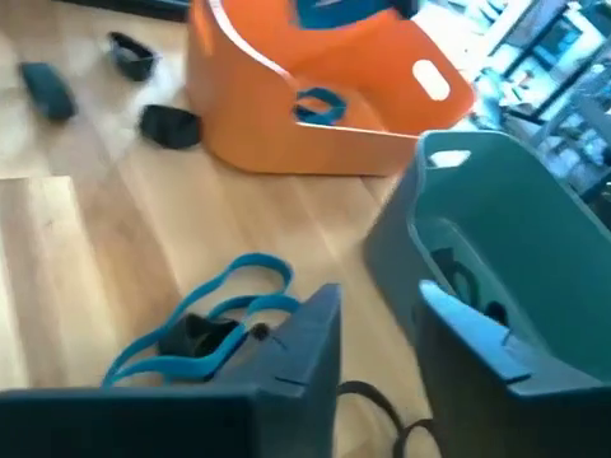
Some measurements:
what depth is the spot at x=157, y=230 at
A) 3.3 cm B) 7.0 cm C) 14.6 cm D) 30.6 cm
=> D
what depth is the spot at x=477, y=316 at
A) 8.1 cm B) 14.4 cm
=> A
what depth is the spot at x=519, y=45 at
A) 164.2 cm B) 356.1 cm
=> B
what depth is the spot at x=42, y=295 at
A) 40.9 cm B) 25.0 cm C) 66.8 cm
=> B
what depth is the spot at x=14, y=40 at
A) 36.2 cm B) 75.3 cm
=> A
